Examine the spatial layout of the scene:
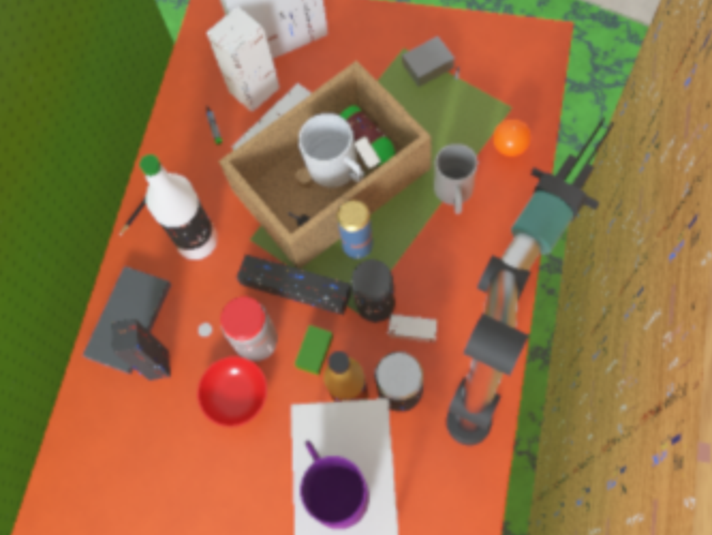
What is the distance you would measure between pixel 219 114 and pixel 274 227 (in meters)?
0.338

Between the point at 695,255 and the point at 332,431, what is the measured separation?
1.784ft

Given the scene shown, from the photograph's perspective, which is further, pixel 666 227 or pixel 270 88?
pixel 270 88

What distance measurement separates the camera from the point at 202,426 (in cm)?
141.7

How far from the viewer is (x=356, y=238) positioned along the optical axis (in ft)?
4.629

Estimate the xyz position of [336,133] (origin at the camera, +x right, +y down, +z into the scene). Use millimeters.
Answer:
(-34, -235, 1508)

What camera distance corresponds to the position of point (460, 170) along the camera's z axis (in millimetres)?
1539

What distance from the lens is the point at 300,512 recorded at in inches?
47.55

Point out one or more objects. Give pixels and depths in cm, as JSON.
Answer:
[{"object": "box", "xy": [120, 304], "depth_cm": 147.5}]

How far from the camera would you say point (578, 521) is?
58.91 inches

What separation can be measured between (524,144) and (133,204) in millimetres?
713

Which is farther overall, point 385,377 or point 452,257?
point 452,257

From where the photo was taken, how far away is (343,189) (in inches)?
60.82

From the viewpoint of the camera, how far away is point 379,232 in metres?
1.515

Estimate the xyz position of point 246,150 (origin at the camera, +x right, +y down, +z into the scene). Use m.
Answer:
(-0.187, -0.200, 1.460)

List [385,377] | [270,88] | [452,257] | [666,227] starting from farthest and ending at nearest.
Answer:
[270,88] → [452,257] → [385,377] → [666,227]

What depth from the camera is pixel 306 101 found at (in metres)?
1.478

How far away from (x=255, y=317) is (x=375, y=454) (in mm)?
282
